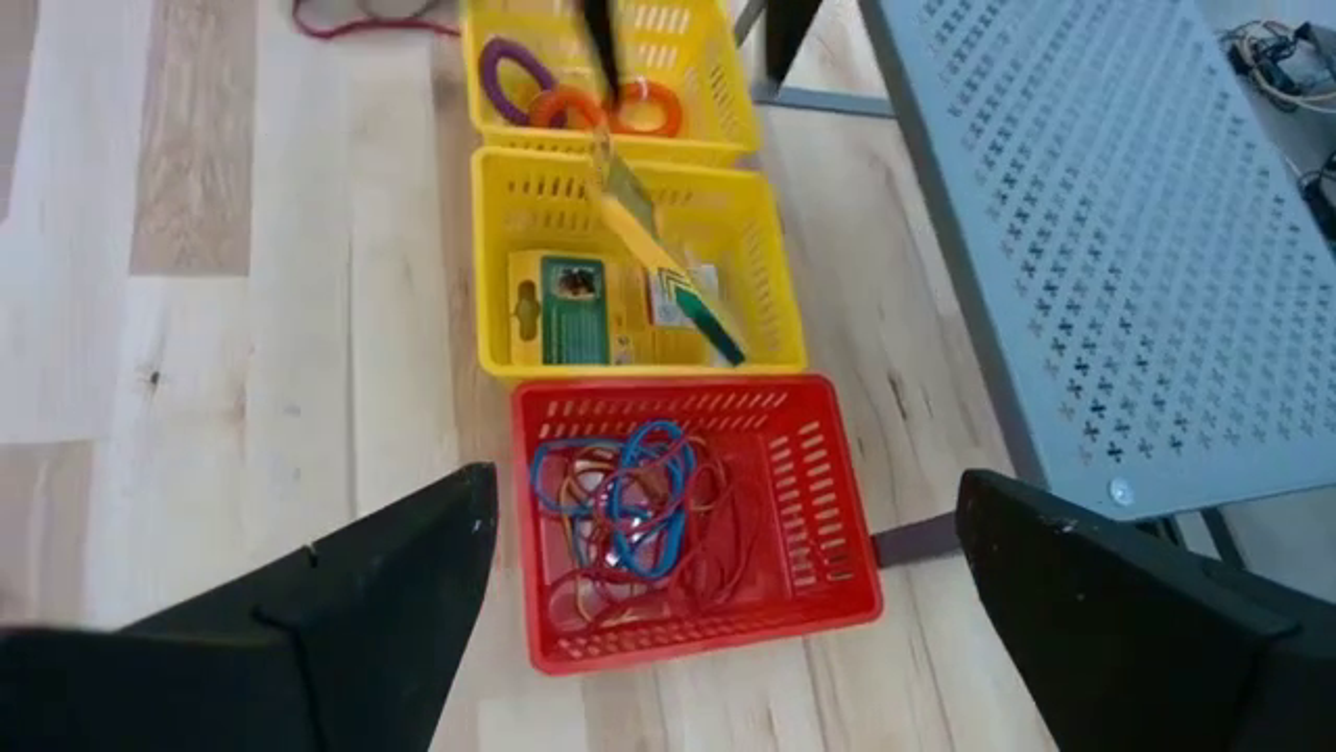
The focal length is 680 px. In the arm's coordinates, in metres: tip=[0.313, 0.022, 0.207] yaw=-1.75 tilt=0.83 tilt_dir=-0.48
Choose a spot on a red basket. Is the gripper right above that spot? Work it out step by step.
Red basket: at (767, 425)
Spot straight below the gripper: (544, 608)
Error right in the picture: about 0.109 m
Error up in the picture: about 0.095 m
Picture right, in the arm's axes = (cos(yaw), sin(yaw)) = (cos(-1.75), sin(-1.75)) = (-0.178, -0.984)
Picture up, in the arm's axes = (-sin(yaw), cos(yaw)) = (0.984, -0.178)
Move = error right * picture right + error up * picture up = 0.109 * (-0.178, -0.984) + 0.095 * (0.984, -0.178) = (0.074, -0.124) m
New position = tip + move = (0.313, 0.022) + (0.074, -0.124) = (0.387, -0.102) m
Length of the move = sqrt(0.074^2 + (-0.124)^2) = 0.144 m
Lined up (within 0.02 m)? 0.144 >= 0.02, so no
